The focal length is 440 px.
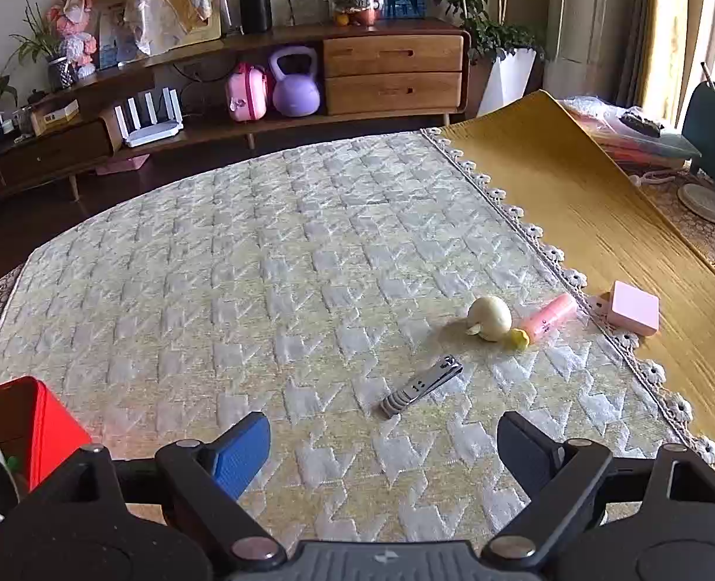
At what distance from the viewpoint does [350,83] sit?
4.679 ft

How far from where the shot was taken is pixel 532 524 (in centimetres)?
5.9

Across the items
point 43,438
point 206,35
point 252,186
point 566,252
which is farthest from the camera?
point 206,35

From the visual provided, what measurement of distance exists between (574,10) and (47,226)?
86.17 inches

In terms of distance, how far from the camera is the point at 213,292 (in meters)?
0.34

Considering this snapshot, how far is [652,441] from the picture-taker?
0.21 m

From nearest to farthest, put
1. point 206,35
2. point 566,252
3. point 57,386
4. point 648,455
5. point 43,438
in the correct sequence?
point 43,438 → point 648,455 → point 57,386 → point 566,252 → point 206,35

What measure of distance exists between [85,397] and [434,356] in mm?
249

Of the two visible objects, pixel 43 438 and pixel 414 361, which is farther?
pixel 414 361

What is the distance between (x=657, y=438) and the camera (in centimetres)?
21.5

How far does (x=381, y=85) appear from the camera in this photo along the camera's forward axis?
1443 millimetres

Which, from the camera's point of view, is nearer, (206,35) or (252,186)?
(252,186)

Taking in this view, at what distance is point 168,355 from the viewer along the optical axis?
0.963 feet

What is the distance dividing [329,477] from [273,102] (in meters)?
1.57

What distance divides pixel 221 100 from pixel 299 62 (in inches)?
16.87

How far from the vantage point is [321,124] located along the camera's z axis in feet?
5.35

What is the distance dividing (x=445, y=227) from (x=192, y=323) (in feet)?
0.75

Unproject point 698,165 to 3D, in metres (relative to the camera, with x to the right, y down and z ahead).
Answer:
(0.483, -0.188, 0.472)

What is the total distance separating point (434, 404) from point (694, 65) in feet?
5.53

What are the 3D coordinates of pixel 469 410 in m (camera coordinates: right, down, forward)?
(0.066, 0.071, 0.248)

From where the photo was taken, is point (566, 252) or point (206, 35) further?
point (206, 35)

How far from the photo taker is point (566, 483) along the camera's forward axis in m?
0.07

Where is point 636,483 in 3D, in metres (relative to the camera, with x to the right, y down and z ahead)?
(0.057, 0.039, 0.071)
